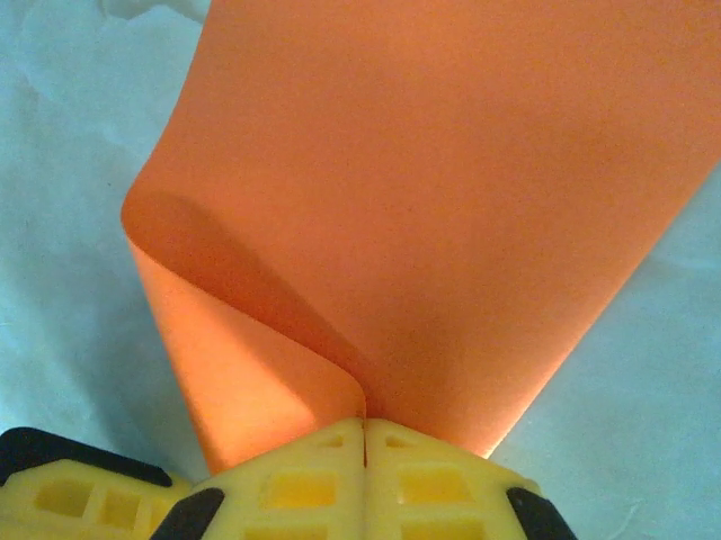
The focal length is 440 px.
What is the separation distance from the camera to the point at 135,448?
5.01 inches

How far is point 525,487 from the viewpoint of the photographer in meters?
0.064

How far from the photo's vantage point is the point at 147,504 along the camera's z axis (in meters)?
0.105

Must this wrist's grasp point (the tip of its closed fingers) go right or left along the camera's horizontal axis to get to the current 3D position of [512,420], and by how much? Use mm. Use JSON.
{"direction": "right", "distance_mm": 27}

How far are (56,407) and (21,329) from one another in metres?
0.028

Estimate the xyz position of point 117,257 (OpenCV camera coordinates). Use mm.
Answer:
(-65, -5, 119)

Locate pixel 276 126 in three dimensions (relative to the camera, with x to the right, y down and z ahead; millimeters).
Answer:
(-17, -31, 91)

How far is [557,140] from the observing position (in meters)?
0.071

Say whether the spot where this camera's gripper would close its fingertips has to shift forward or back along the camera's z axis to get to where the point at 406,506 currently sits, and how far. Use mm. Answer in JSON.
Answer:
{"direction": "back", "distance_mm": 33}

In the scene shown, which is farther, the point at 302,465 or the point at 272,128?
the point at 272,128

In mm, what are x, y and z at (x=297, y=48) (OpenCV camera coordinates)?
(-12, -45, 87)

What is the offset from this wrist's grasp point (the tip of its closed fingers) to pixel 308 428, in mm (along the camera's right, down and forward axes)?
(-12, -1, 5)

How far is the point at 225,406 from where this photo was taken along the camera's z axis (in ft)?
0.351

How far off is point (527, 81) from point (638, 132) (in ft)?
0.061

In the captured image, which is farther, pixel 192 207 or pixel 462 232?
pixel 192 207

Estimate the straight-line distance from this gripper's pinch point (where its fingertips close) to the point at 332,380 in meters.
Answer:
0.014

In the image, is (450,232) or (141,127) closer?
(450,232)

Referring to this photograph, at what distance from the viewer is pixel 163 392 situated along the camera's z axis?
119 millimetres

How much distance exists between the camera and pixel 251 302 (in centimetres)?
10.0

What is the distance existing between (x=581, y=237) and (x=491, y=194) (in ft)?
0.053

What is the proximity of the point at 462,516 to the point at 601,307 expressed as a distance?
0.130 ft

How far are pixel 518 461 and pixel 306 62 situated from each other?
3.40 inches

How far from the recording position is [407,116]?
3.16 inches

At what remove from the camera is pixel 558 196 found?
0.236 ft

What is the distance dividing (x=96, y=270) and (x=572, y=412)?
123 millimetres
